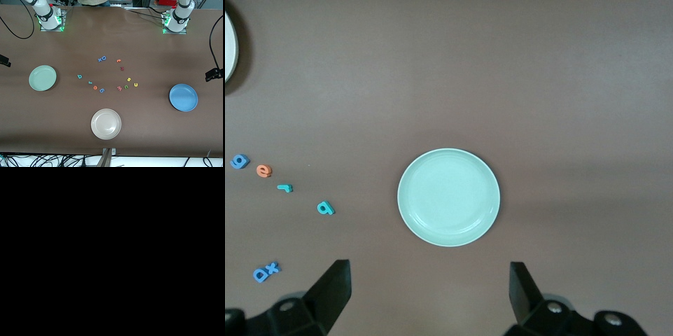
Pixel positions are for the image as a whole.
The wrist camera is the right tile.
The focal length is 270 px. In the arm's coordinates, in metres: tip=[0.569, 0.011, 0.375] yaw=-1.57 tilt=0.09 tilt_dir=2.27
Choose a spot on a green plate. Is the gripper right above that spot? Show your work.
Green plate: pixel (449, 196)
Spot straight below the gripper: (456, 166)
Error right in the picture ≈ -0.014 m
Error up in the picture ≈ -0.061 m
Picture right, in the arm's axes = (cos(yaw), sin(yaw)) = (cos(-1.57), sin(-1.57)) = (0.001, -1.000)
Picture up, in the arm's axes = (-sin(yaw), cos(yaw)) = (1.000, 0.001)
Move = error right × picture right + error up × picture up = -0.014 × (0.001, -1.000) + (-0.061) × (1.000, 0.001) = (-0.061, 0.014) m
Goal = tip + move = (0.569, 0.011) + (-0.061, 0.014) = (0.508, 0.025) m
Length of the move = √((-0.061)² + 0.014²) = 0.063 m
Lined up (within 0.02 m)? 0.063 ≥ 0.02, so no
